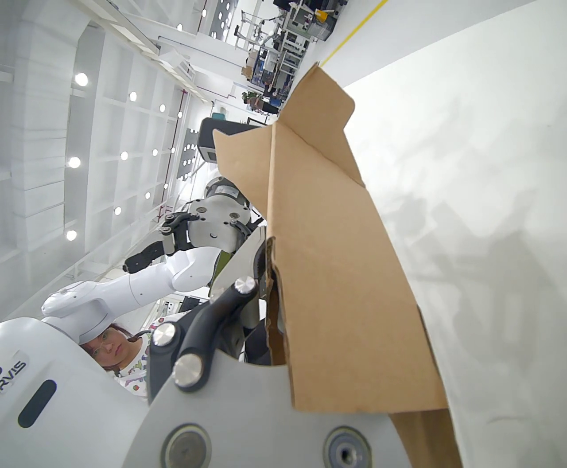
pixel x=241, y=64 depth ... 465cm
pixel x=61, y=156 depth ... 385cm
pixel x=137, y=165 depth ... 582cm
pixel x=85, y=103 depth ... 391cm
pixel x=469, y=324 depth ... 15cm
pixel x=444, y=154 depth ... 21cm
